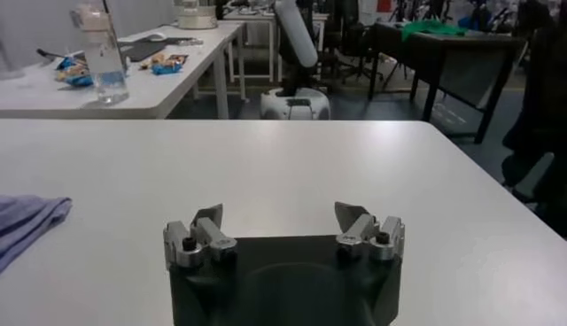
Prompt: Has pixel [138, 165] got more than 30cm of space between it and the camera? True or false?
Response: true

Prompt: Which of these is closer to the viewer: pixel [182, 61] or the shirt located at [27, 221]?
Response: shirt located at [27, 221]

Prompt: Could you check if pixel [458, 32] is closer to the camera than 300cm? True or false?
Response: true

